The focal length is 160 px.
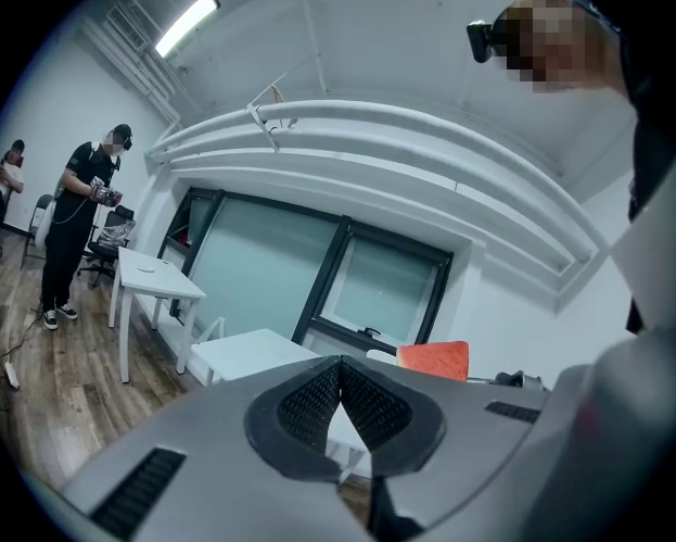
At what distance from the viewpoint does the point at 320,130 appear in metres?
0.828

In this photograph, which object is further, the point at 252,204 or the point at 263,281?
the point at 252,204

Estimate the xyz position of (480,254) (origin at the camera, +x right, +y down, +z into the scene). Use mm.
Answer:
(903, -107, 850)

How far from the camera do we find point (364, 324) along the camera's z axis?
1215 mm

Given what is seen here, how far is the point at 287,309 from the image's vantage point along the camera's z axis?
132.2 centimetres

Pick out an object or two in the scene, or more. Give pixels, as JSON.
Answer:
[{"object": "watermelon", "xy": [435, 360]}]

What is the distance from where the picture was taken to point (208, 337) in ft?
4.371

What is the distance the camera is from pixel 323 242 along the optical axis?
1.386 metres

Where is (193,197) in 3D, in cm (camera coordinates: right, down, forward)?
(-211.5, -109.7, 182.4)

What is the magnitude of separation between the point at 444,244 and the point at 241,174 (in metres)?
1.895

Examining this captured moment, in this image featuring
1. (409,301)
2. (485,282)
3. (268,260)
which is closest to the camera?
(485,282)

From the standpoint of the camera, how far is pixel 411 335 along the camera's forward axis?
1.133 metres

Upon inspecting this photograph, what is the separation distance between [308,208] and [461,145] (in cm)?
122.3

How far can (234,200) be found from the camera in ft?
5.507

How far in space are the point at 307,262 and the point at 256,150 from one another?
1112 millimetres

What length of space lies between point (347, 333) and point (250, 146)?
169.2 centimetres

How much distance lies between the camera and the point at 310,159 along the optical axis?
109.9 cm

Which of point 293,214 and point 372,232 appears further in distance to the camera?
point 293,214
